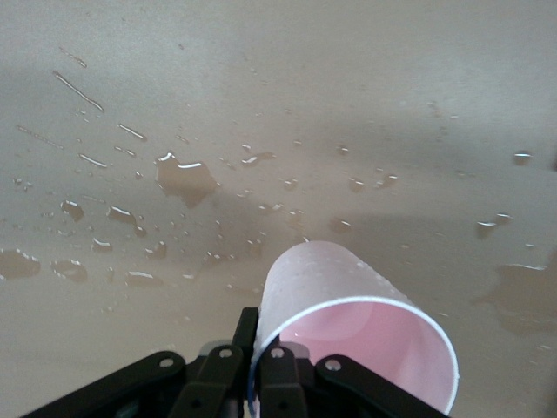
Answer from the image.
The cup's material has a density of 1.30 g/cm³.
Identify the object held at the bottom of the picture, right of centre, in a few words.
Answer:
A pink cup
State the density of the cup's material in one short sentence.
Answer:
The cup's material has a density of 1.30 g/cm³.
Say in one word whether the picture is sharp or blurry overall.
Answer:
Sharp
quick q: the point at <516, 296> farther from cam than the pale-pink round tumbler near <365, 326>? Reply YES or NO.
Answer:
YES
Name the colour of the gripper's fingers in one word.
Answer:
Black
